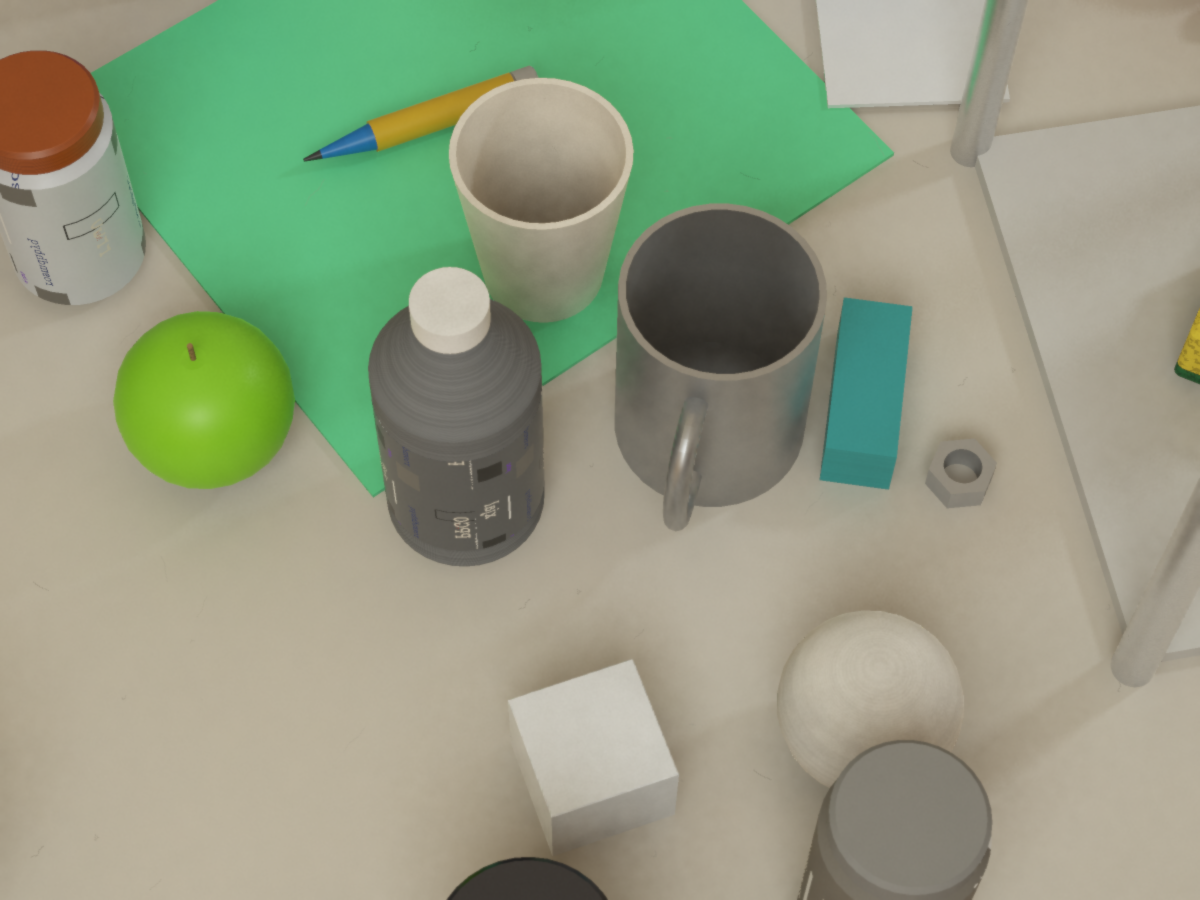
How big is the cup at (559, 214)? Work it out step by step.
True size ≈ 10.7 cm
Endpoints: (518, 80), (587, 305)
Size in pixels = √((587 - 518)² + (305 - 80)²) = 235 px
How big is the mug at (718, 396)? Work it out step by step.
True size ≈ 13.3 cm
Endpoints: (716, 506), (724, 204)
Size in pixels = √((724 - 716)² + (506 - 204)²) = 302 px
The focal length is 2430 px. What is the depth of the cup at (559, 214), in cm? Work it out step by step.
Distance from the camera = focal length × true size / size in pixels = 2430 × 10.7 / 235 = 110.6 cm
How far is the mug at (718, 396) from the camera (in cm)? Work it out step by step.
Distance from the camera = focal length × true size / size in pixels = 2430 × 13.3 / 302 = 107.0 cm
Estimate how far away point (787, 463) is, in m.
1.043
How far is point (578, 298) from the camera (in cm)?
107.2
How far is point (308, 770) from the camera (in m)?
0.986
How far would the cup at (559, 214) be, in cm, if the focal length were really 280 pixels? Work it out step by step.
Distance from the camera = focal length × true size / size in pixels = 280 × 10.7 / 235 = 12.7 cm
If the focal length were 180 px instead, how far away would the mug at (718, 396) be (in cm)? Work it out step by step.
Distance from the camera = focal length × true size / size in pixels = 180 × 13.3 / 302 = 7.9 cm
